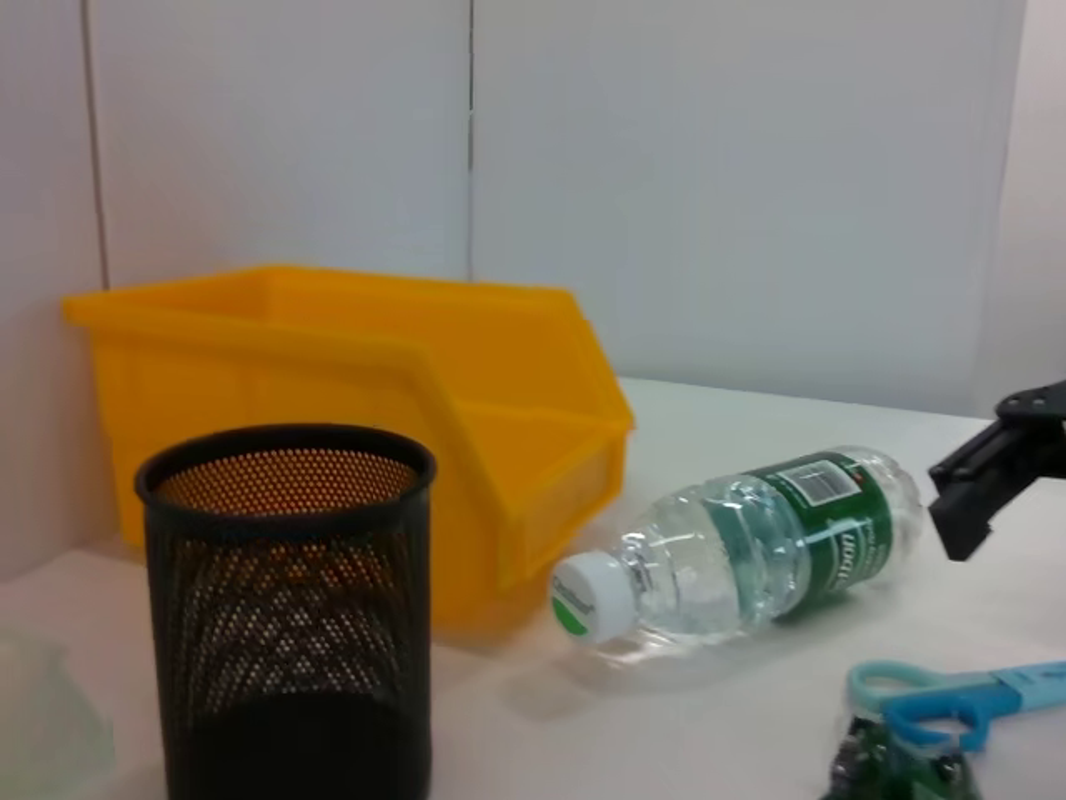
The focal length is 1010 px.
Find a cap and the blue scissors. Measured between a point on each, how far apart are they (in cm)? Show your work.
Cap: pixel (593, 600), depth ≈ 36.0 cm
Blue scissors: pixel (926, 695), depth ≈ 35.3 cm
Difference in the image plane ≈ 11.8 cm
Depth difference = 36.0 − 35.3 = 0.7 cm
Total distance = √(difference in the image plane² + depth difference²) = √(11.8² + 0.7²) = 11.8 cm
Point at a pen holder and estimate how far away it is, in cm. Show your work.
Position in the image: (287, 532)
Edge pixels: (152, 612), (428, 612)
Size in the image = 428 − 152 = 276 px
Real size ≈ 7.4 cm
Depth = focal length × real size / size in the image = 1010 × 7.4 / 276 = 27.1 cm
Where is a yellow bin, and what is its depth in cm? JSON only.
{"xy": [493, 375], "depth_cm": 50.4}
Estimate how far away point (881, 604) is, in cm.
44.6
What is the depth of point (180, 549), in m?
0.259
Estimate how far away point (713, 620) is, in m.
0.388
